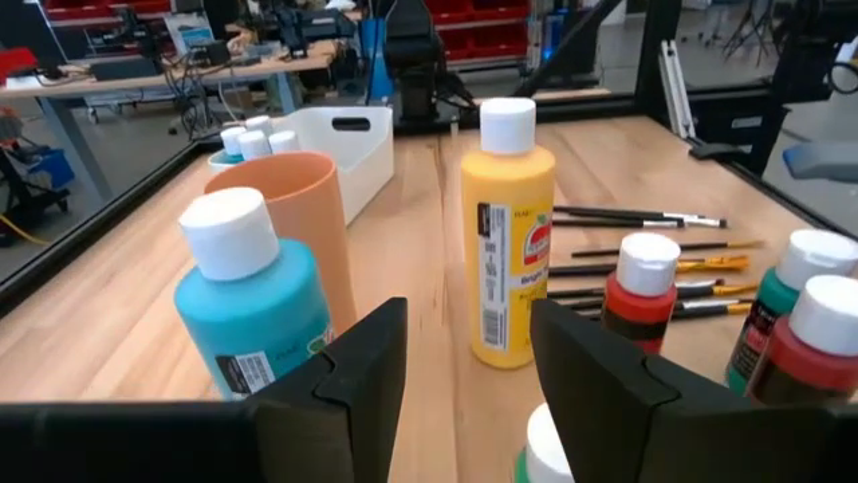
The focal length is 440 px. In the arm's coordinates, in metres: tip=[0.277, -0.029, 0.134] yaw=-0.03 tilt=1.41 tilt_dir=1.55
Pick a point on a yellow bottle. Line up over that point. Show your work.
Yellow bottle: pixel (507, 169)
Where the gripper would land: below the image
Error right in the image: about 0.027 m
Error up in the image: about 0.117 m
Image right, in the arm's axes = (cos(yaw), sin(yaw)) = (cos(-0.03), sin(-0.03)) = (1.000, -0.030)
Image up, in the arm's axes = (-sin(yaw), cos(yaw)) = (0.030, 1.000)
Move = error right * image right + error up * image up = 0.027 * (1.000, -0.030) + 0.117 * (0.030, 1.000) = (0.031, 0.116) m
New position = tip + move = (0.277, -0.029) + (0.031, 0.116) = (0.308, 0.087) m
Length of the move = sqrt(0.031^2 + 0.116^2) = 0.120 m
Lined up to begin with (within 0.02 m)? 0.120 >= 0.02, so no
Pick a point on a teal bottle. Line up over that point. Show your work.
Teal bottle: pixel (251, 306)
Where the gripper would land: below the image
Error right in the image: about -0.070 m
Error up in the image: about 0.026 m
Image right, in the arm's axes = (cos(yaw), sin(yaw)) = (cos(-0.03), sin(-0.03)) = (1.000, -0.030)
Image up, in the arm's axes = (-sin(yaw), cos(yaw)) = (0.030, 1.000)
Move = error right * image right + error up * image up = -0.070 * (1.000, -0.030) + 0.026 * (0.030, 1.000) = (-0.069, 0.028) m
New position = tip + move = (0.277, -0.029) + (-0.069, 0.028) = (0.208, -0.001) m
Length of the move = sqrt((-0.069)^2 + 0.028^2) = 0.074 m
Lined up to begin with (within 0.02 m)? 0.074 >= 0.02, so no
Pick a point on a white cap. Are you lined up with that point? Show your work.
White cap: pixel (224, 220)
Where the gripper would land: below the image
Error right in the image: about -0.073 m
Error up in the image: about 0.034 m
Image right, in the arm's axes = (cos(yaw), sin(yaw)) = (cos(-0.03), sin(-0.03)) = (1.000, -0.030)
Image up, in the arm's axes = (-sin(yaw), cos(yaw)) = (0.030, 1.000)
Move = error right * image right + error up * image up = -0.073 * (1.000, -0.030) + 0.034 * (0.030, 1.000) = (-0.072, 0.036) m
New position = tip + move = (0.277, -0.029) + (-0.072, 0.036) = (0.205, 0.007) m
Length of the move = sqrt((-0.072)^2 + 0.036^2) = 0.080 m
Lined up (within 0.02 m)? 0.080 >= 0.02, so no
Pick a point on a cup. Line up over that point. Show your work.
Cup: pixel (292, 176)
Where the gripper would land: below the image
Error right in the image: about -0.104 m
Error up in the image: about 0.186 m
Image right, in the arm's axes = (cos(yaw), sin(yaw)) = (cos(-0.03), sin(-0.03)) = (1.000, -0.030)
Image up, in the arm's axes = (-sin(yaw), cos(yaw)) = (0.030, 1.000)
Move = error right * image right + error up * image up = -0.104 * (1.000, -0.030) + 0.186 * (0.030, 1.000) = (-0.098, 0.189) m
New position = tip + move = (0.277, -0.029) + (-0.098, 0.189) = (0.179, 0.160) m
Length of the move = sqrt((-0.098)^2 + 0.189^2) = 0.213 m
Lined up to begin with (within 0.02 m)? 0.213 >= 0.02, so no
